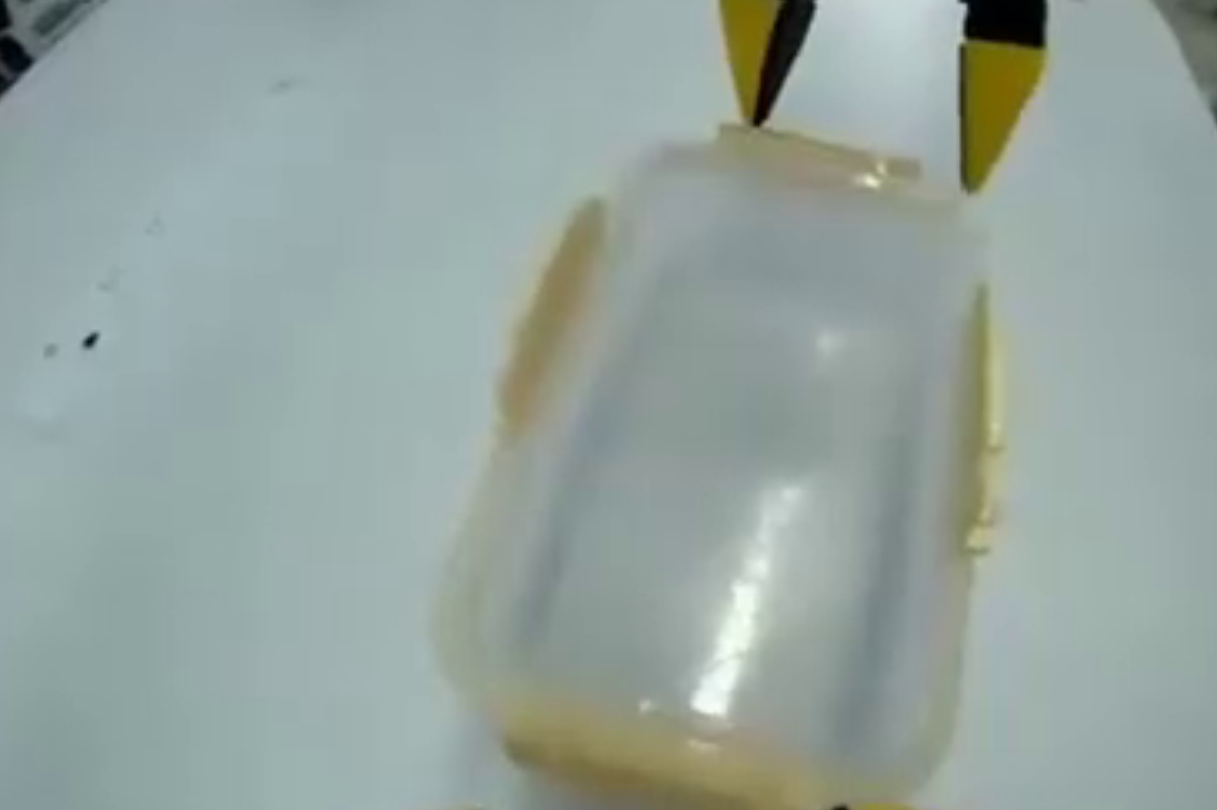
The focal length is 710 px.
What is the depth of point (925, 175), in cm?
29.7
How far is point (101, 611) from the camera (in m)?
0.210
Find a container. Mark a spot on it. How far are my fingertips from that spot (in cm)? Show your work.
Where the fingertips would meet: pixel (651, 759), depth ≈ 12.4 cm
Container: pixel (708, 585), depth ≈ 21.1 cm
Ahead = object depth - fingertip depth = 21.1 - 12.4 = 8.7 cm
Right of the fingertips ≈ 1.6 cm
Down from the fingertips ≈ -2.1 cm
Distance = sqrt(ahead^2 + right^2 + down^2) = sqrt(8.7^2 + 1.6^2 + (-2.1)^2) = 9.1 cm
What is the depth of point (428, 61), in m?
0.349
